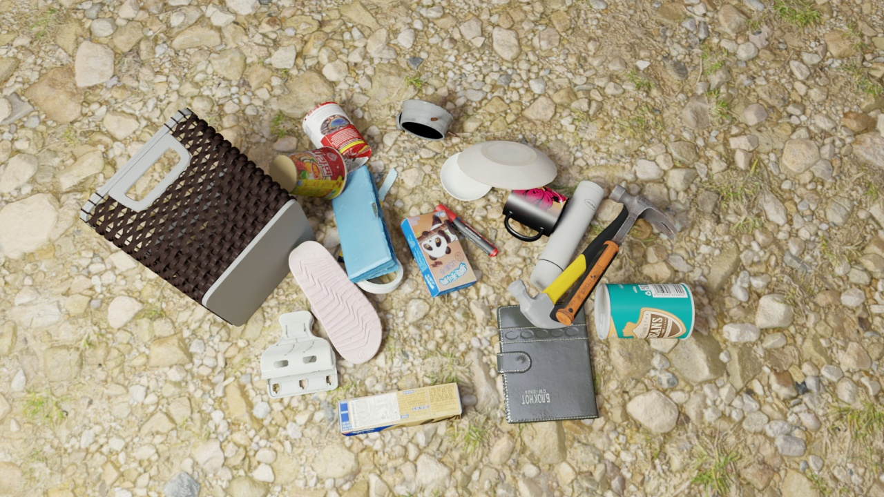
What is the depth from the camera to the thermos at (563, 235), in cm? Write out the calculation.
Edges: (594, 182), (538, 289)
True size across the line of sight: about 22.5 cm
Size in the image = sqrt((594 - 538)^2 + (289 - 182)^2) = 121 px
Focal length: about 630 px
Depth = focal length * true size / size in the image = 630 * 22.5 / 121 = 117.1 cm
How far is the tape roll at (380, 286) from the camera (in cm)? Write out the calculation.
Edges: (360, 288), (402, 264)
True size across the line of sight: about 8.8 cm
Size in the image = sqrt((402 - 360)^2 + (288 - 264)^2) = 48 px
Depth = focal length * true size / size in the image = 630 * 8.8 / 48 = 115.5 cm
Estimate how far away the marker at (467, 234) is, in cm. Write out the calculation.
Edges: (436, 206), (497, 255)
True size across the line of sight: about 14.8 cm
Size in the image = sqrt((497 - 436)^2 + (255 - 206)^2) = 78 px
Depth = focal length * true size / size in the image = 630 * 14.8 / 78 = 119.5 cm
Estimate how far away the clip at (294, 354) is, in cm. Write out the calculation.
Edges: (299, 310), (299, 394)
True size across the line of sight: about 14.6 cm
Size in the image = 394 - 310 = 84 px
Depth = focal length * true size / size in the image = 630 * 14.6 / 84 = 109.5 cm
